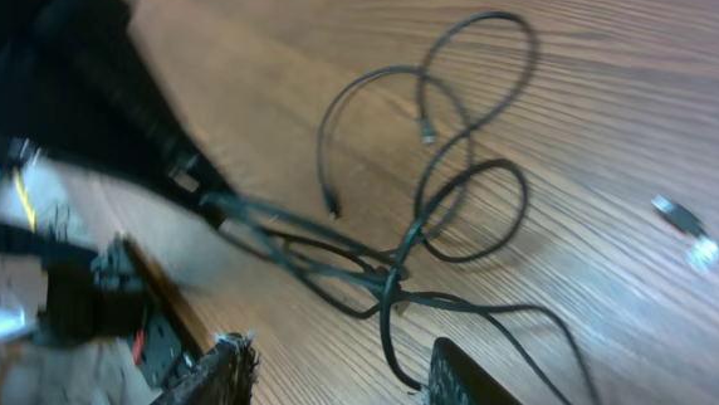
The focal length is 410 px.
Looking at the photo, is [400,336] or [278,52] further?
[278,52]

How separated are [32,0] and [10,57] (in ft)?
0.05

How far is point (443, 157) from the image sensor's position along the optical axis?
39.1 centimetres

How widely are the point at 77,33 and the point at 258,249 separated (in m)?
0.39

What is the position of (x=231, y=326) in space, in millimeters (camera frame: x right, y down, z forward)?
(-148, 143, 465)

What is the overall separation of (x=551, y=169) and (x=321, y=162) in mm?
237

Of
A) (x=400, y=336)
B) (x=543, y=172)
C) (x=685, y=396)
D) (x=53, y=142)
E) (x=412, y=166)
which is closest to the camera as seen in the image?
(x=53, y=142)

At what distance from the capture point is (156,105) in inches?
4.82

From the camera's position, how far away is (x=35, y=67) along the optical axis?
0.10m

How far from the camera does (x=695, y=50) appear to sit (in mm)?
313

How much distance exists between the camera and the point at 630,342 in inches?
11.15

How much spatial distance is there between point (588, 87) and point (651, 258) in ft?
0.48

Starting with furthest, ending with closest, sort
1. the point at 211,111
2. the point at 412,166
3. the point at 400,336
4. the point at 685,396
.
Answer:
the point at 211,111, the point at 412,166, the point at 400,336, the point at 685,396

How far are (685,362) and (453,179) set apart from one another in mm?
209

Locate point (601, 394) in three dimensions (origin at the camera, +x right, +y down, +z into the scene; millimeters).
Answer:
(167, 132, 283)

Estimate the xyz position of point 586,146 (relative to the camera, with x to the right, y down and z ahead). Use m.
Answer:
(0.182, -0.045, 0.331)

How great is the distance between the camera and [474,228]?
35.8 centimetres

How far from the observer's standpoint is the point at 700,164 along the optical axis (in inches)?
11.49

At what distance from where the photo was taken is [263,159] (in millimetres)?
513

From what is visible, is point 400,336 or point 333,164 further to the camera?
point 333,164

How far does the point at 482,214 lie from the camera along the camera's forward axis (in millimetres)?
358

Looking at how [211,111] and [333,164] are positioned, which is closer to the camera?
[333,164]
